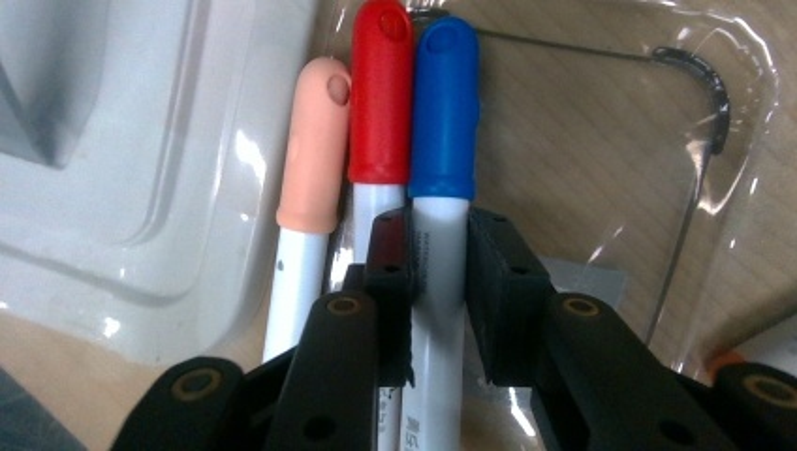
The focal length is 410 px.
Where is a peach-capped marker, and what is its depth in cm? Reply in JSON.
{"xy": [316, 141], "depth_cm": 11.6}
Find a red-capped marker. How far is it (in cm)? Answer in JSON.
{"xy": [380, 93], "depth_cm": 10.9}
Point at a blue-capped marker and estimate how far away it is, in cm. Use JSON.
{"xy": [442, 113], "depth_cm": 9.1}
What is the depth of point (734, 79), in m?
0.111
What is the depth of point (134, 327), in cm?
14.3
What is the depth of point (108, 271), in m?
0.140
